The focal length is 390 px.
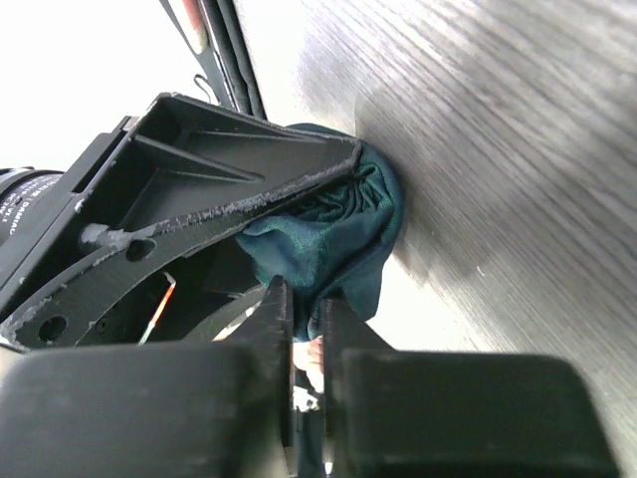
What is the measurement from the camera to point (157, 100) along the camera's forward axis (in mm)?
148

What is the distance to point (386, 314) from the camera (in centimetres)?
25.4

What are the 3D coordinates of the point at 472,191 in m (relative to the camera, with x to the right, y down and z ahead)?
(0.038, -0.012, 0.098)

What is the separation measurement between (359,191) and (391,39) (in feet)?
0.169

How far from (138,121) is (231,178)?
41 mm

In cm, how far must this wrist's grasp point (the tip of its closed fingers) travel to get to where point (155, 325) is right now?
7.5

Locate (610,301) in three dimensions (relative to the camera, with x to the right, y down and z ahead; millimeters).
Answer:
(54, 12, 71)

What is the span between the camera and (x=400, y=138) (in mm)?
121

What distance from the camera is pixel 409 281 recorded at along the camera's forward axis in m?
0.178

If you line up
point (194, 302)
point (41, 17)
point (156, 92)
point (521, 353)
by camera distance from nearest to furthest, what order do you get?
point (521, 353), point (194, 302), point (41, 17), point (156, 92)

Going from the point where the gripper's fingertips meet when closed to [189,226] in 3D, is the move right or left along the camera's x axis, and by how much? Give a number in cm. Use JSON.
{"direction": "left", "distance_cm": 3.9}

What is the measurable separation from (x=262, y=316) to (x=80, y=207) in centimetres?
7.3

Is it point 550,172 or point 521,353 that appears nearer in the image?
point 521,353

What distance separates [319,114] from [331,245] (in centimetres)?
9.2

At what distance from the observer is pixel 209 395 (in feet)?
0.127

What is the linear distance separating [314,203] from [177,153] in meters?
0.053

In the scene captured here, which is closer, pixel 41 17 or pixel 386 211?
pixel 386 211

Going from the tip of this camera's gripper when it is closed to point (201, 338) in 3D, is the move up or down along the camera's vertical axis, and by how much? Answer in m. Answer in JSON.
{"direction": "down", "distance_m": 0.025}

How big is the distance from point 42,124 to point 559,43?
91.1 centimetres

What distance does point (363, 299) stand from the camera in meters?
0.142

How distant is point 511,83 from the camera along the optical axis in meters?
0.070

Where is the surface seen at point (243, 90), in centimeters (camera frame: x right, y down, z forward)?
(-6.3, -12.3, 32.1)

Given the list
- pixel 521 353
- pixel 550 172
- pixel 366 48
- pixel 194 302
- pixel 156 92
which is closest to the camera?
pixel 521 353

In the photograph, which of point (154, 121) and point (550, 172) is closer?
point (550, 172)

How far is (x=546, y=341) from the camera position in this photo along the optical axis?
97 millimetres

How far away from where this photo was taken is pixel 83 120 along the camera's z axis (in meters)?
0.763

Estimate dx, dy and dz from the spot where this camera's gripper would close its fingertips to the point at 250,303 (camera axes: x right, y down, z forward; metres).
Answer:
(-0.028, 0.011, 0.024)
